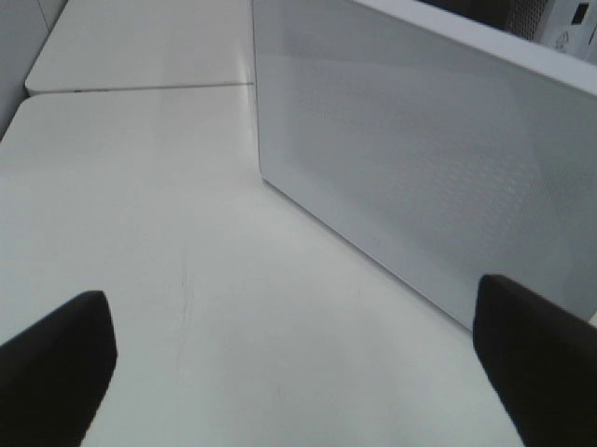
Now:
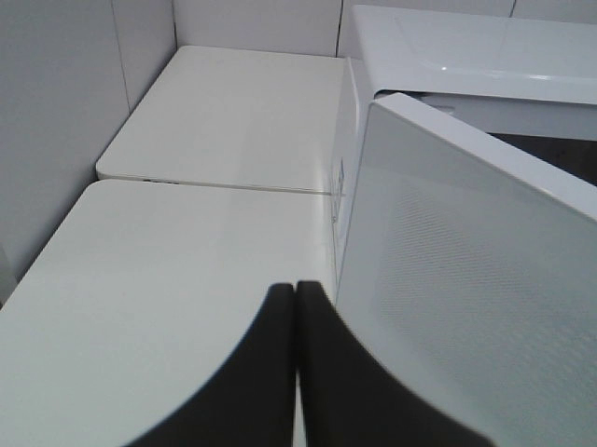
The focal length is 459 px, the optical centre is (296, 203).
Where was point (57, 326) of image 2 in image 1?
[18, 217]
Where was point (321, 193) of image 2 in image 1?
[245, 83]
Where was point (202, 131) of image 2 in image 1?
[125, 41]
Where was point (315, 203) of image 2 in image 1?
[241, 93]
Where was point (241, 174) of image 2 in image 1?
[167, 76]
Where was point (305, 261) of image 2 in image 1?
[234, 141]
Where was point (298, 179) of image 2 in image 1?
[222, 74]
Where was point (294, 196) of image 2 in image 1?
[220, 89]
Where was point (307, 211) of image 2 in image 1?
[233, 101]
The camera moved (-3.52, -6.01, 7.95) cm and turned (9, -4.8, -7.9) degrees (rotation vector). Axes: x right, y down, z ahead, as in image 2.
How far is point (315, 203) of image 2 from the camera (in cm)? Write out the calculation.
Match in image 1: (241, 93)
Lens distortion: small
Corrected for the turn = (241, 93) rotated by (-9, 4.8, 7.9) degrees = (291, 164)
Shift in y = 164 − 203 = -39 px
Pixels from centre = 164 − 203 = -39 px
Depth = (focal length × move down − pixels from centre × move ahead) ÷ shift = (459 × (-6.01) − (-39) × 7.95) ÷ (-39) = (-2758.59 − (-310.05)) ÷ (-39) = -2448.54 ÷ (-39) = 62.8 cm
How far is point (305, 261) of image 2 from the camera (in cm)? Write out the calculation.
Match in image 1: (234, 141)
Lens distortion: small
Corrected for the turn = (234, 141) rotated by (-9, 4.8, 7.9) degrees = (277, 208)
Shift in y = 208 − 261 = -53 px
Pixels from centre = 208 − 203 = 5 px
Depth = (focal length × move down − pixels from centre × move ahead) ÷ shift = (459 × (-6.01) − 5 × 7.95) ÷ (-53) = (-2758.59 − 39.75) ÷ (-53) = -2798.34 ÷ (-53) = 52.8 cm
